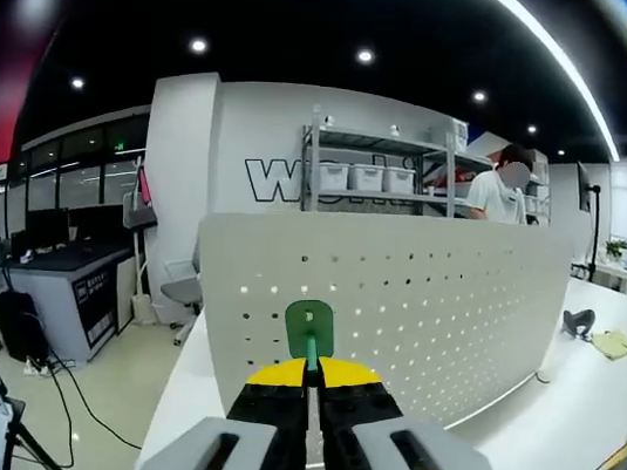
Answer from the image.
Let me know whether the green hook exceeds 2.2 inches in width.
No.
what's the real distance the green hook @ [307, 329] to the pegboard @ [418, 295]
Give it in inches.
6.3
